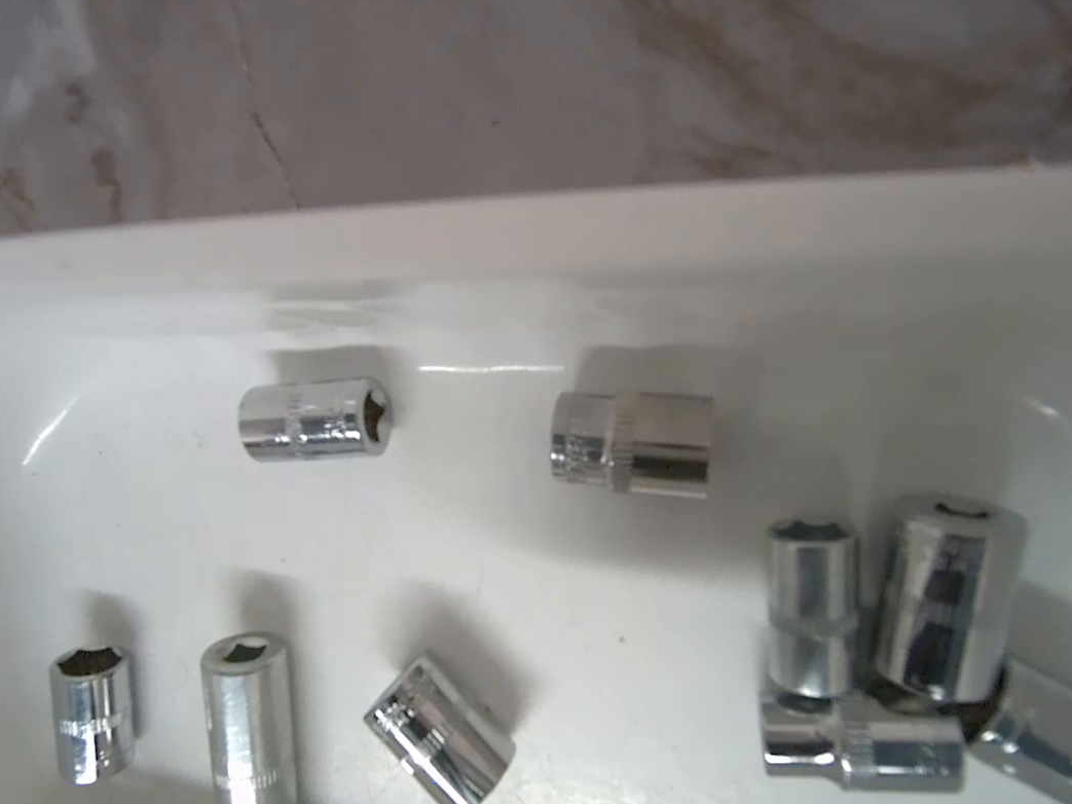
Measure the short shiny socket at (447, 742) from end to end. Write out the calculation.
True span ~ 2.7 cm
Endpoints: (394, 683), (491, 790)
Span in the image = sqrt((491 - 394)**2 + (790 - 683)**2) = 144 px
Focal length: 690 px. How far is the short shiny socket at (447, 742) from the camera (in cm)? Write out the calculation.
Distance = focal length * true span / span in the image = 690 * 2.7 / 144 = 12.9 cm
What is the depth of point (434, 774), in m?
0.135
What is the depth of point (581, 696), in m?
0.135
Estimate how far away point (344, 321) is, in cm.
12.6
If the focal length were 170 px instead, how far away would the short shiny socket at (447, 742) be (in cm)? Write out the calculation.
Distance = focal length * true span / span in the image = 170 * 2.7 / 144 = 3.2 cm
